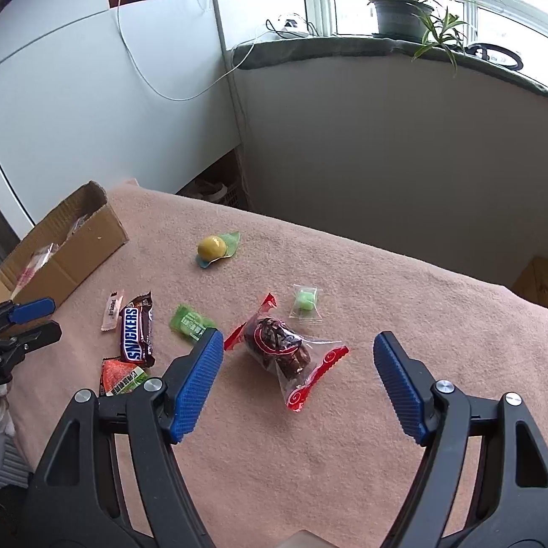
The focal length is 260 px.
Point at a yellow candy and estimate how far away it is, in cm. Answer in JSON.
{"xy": [211, 248], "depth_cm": 24.5}
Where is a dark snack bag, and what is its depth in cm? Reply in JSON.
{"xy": [136, 315], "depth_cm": 19.9}
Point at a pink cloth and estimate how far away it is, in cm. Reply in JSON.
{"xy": [267, 472], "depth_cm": 13.0}
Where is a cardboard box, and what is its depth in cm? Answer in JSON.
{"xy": [80, 253], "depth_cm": 23.7}
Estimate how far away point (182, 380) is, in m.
0.076
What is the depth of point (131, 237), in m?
0.301
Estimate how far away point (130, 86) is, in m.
0.364
